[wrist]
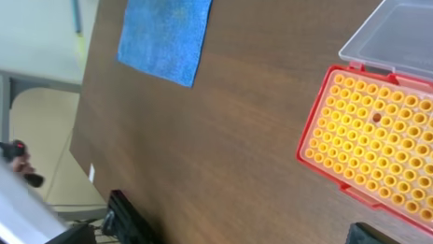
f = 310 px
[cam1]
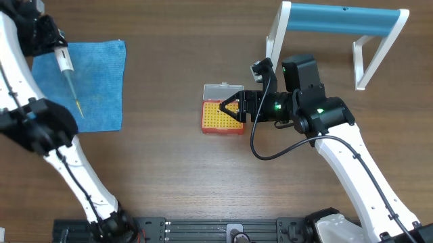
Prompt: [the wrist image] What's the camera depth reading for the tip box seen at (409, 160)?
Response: 7.9 in

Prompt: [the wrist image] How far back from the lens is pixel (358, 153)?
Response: 8.8 in

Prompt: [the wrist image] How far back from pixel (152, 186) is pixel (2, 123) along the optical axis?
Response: 35.5 in

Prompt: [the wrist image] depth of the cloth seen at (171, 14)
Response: 21.2 in

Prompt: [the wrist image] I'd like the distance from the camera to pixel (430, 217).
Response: 7.3 in

